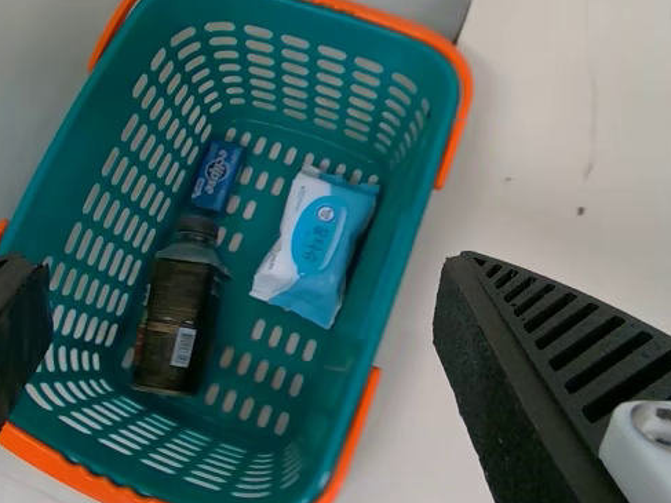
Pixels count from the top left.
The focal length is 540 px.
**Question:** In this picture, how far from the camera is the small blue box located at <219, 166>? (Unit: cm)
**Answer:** 56.5

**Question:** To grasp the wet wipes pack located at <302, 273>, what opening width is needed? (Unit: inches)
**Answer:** 2.8

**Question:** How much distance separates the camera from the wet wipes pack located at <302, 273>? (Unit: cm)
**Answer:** 49.5

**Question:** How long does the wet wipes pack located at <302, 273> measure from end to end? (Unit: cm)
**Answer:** 13.8

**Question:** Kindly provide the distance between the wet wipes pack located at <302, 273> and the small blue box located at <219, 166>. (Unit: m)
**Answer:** 0.152

